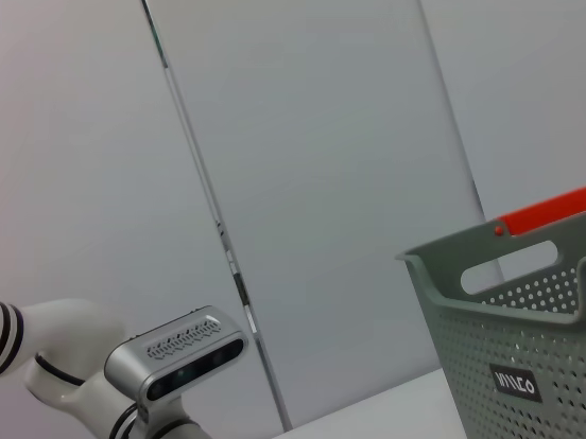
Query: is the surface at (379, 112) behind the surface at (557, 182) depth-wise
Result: Yep
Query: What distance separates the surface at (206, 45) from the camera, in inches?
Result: 33.2 inches
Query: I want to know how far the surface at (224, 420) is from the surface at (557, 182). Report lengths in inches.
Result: 20.1 inches
